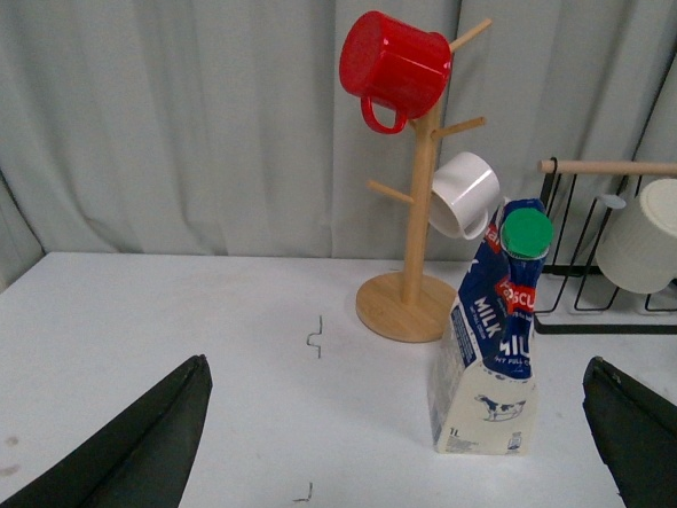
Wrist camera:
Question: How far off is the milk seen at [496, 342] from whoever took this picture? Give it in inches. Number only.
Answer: 12.0

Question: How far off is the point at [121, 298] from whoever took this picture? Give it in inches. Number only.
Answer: 21.8

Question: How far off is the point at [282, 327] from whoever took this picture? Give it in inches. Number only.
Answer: 20.1

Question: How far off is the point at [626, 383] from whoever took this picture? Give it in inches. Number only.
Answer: 3.4

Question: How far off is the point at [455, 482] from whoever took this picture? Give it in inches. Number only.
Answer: 13.8

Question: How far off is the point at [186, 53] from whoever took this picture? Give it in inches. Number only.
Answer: 18.9

